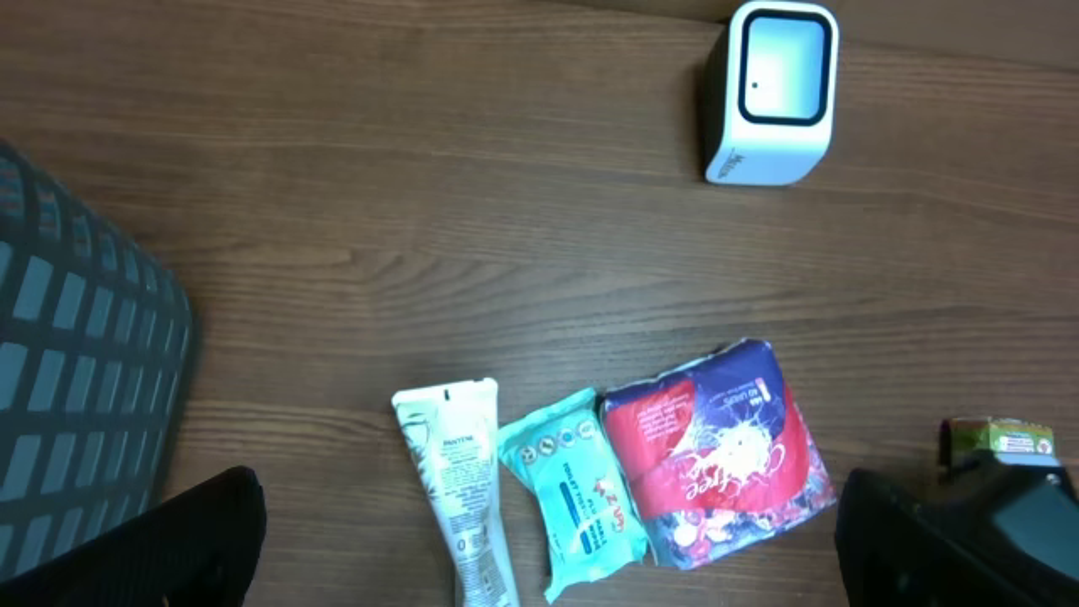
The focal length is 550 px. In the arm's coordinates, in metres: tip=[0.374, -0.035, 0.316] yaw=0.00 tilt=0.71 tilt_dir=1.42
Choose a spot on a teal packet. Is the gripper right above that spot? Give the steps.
Teal packet: at (557, 452)
Spot straight below the gripper: (487, 453)
Error right in the image ≈ 0.049 m
Error up in the image ≈ 0.001 m
Image right, in the arm's axes = (cos(yaw), sin(yaw)) = (cos(0.00), sin(0.00)) = (1.000, 0.000)
Image up, in the arm's axes = (-sin(yaw), cos(yaw)) = (0.000, 1.000)
Move = error right × image right + error up × image up = 0.049 × (1.000, 0.000) + 0.001 × (0.000, 1.000) = (0.049, 0.001) m
New position = tip + move = (0.374, -0.035) + (0.049, 0.001) = (0.423, -0.034) m
Length of the move = √(0.049² + 0.001²) = 0.049 m
Lined up (within 0.02 m)? 0.049 ≥ 0.02, so no
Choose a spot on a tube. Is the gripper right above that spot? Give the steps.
Tube: at (447, 413)
Spot straight below the gripper: (487, 453)
Error right in the image ≈ -0.029 m
Error up in the image ≈ 0.027 m
Image right, in the arm's axes = (cos(yaw), sin(yaw)) = (cos(0.00), sin(0.00)) = (1.000, 0.000)
Image up, in the arm's axes = (-sin(yaw), cos(yaw)) = (0.000, 1.000)
Move = error right × image right + error up × image up = -0.029 × (1.000, 0.000) + 0.027 × (0.000, 1.000) = (-0.029, 0.027) m
New position = tip + move = (0.374, -0.035) + (-0.029, 0.027) = (0.345, -0.008) m
Length of the move = √((-0.029)² + 0.027²) = 0.040 m
Lined up (within 0.02 m)? 0.040 ≥ 0.02, so no
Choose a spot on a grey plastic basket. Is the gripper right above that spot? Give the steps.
Grey plastic basket: at (95, 309)
Spot straight below the gripper: (487, 453)
Error right in the image ≈ -0.196 m
Error up in the image ≈ 0.068 m
Image right, in the arm's axes = (cos(yaw), sin(yaw)) = (cos(0.00), sin(0.00)) = (1.000, 0.000)
Image up, in the arm's axes = (-sin(yaw), cos(yaw)) = (0.000, 1.000)
Move = error right × image right + error up × image up = -0.196 × (1.000, 0.000) + 0.068 × (0.000, 1.000) = (-0.196, 0.068) m
New position = tip + move = (0.374, -0.035) + (-0.196, 0.068) = (0.178, 0.033) m
Length of the move = √((-0.196)² + 0.068²) = 0.207 m
Lined up (within 0.02 m)? 0.207 ≥ 0.02, so no
